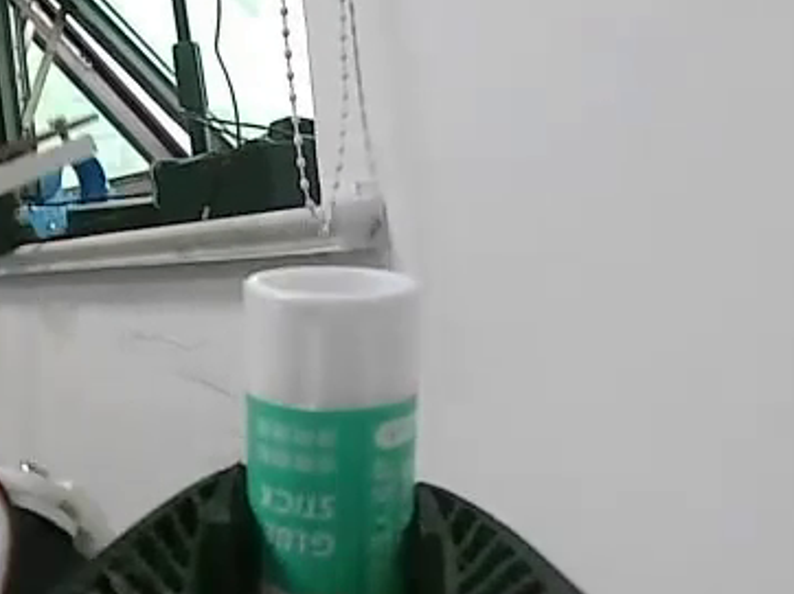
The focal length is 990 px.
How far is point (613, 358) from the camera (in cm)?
53.3
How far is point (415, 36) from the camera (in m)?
0.623
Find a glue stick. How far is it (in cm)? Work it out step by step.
Location: (327, 518)
Opposite edges: (258, 544), (405, 546)
Size in the image = sqrt((405 - 258)^2 + (546 - 544)^2) = 147 px
True size ≈ 1.8 cm
Distance = focal length * true size / size in the image = 990 * 1.8 / 147 = 12.1 cm
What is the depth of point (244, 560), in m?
0.119
